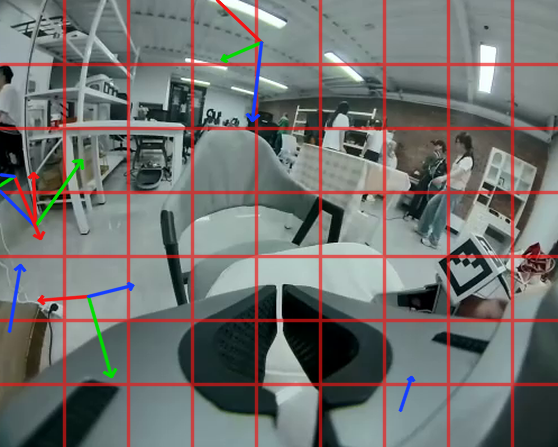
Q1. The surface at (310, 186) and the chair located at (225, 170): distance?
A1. roughly 2.8 feet

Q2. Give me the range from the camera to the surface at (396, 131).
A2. The camera is 11.1 feet from the surface at (396, 131).

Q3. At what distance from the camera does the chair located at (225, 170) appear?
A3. It's about 1.7 feet away.

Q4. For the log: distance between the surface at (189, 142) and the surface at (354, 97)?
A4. Straight line: 15.4 feet.

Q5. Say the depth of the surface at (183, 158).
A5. That's 9.8 feet.

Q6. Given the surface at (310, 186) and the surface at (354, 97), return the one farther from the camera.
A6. That's the surface at (354, 97).

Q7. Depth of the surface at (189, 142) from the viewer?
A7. Roughly 9.3 feet.

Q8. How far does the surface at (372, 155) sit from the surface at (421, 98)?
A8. The distance is about 7.3 feet.

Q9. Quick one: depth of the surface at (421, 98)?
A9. I'd estimate 8.4 feet.

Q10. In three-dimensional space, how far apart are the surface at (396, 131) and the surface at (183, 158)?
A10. Just about 16.5 feet.

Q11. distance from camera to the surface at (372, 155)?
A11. The surface at (372, 155) sits about 9.0 feet away.

